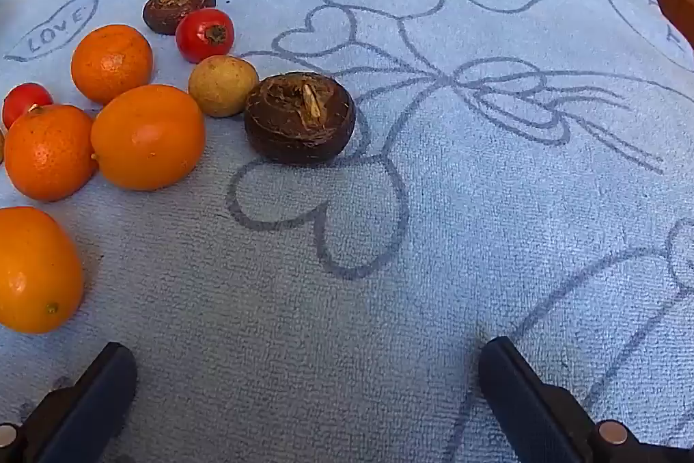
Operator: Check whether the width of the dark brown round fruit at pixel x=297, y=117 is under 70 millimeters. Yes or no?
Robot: yes
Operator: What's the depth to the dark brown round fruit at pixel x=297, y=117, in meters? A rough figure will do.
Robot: Roughly 0.14 meters from the viewpoint.
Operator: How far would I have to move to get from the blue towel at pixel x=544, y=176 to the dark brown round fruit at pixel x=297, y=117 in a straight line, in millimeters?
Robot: Around 98 millimeters.
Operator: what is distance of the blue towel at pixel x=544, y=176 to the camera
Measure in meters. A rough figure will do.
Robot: Maybe 0.15 meters.
